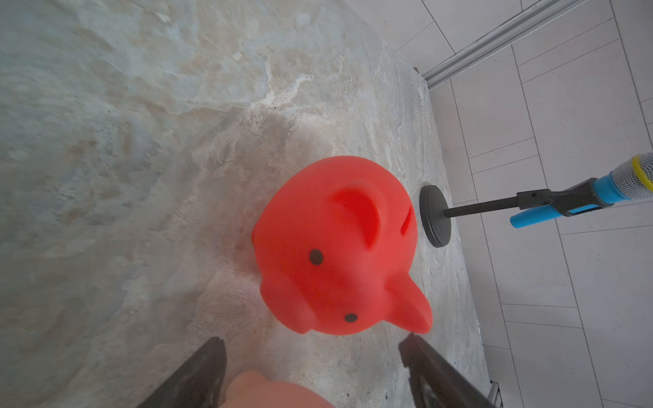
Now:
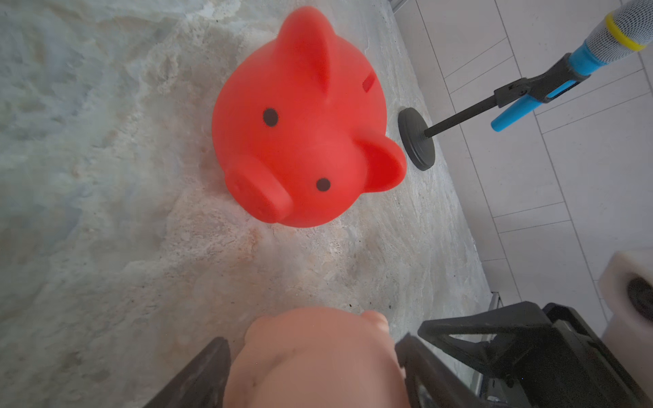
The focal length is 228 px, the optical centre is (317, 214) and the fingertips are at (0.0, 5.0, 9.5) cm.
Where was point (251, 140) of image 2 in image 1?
[293, 266]
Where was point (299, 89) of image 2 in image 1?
[346, 238]
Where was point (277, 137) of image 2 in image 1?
[318, 274]
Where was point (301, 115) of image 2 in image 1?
[344, 263]
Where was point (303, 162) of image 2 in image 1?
[337, 299]
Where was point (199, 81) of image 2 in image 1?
[250, 165]
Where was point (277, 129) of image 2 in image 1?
[320, 268]
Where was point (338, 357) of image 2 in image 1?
out of view
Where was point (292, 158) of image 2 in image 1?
[327, 293]
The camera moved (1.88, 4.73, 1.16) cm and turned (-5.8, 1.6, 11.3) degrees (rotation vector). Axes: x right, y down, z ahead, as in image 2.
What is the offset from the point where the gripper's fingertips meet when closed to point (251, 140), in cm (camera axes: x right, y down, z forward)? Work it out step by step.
Match in image 1: (293, 266)
Lens distortion: small, but non-square pixels can throw off triangulation
Depth ≈ 10.8 cm
Right of the camera ≈ -3.1 cm
Down from the camera ≈ -3.2 cm
Offset = (right, down, depth) − fingertips = (-3.1, -3.2, 10.8) − (0.0, 5.0, 9.5) = (-3.1, -8.2, 1.3) cm
Between the fingers? no
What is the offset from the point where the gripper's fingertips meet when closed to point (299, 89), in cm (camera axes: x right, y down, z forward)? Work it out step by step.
Match in image 1: (346, 238)
Lens distortion: small
With the camera's turn undone = (346, 238) rotated by (5.8, -1.6, -11.3) degrees = (341, 209)
Parallax in y = 209 − 89 = 120 px
Pixels from centre = 209 − 214 = -5 px
Depth = (focal length × move down − pixels from centre × move ahead) / parallax = (228 × 4.73 − (-5) × 1.16) / 120 = (1078.44 − (-5.8)) / 120 = 1084.24 / 120 = 9.0 cm
Right of the camera ≈ -0.7 cm
Down from the camera ≈ -4.6 cm
Offset = (right, down, depth) − fingertips = (-0.7, -4.6, 9.0) − (0.0, 5.0, 9.5) = (-0.7, -9.6, -0.5) cm
Between the fingers? no
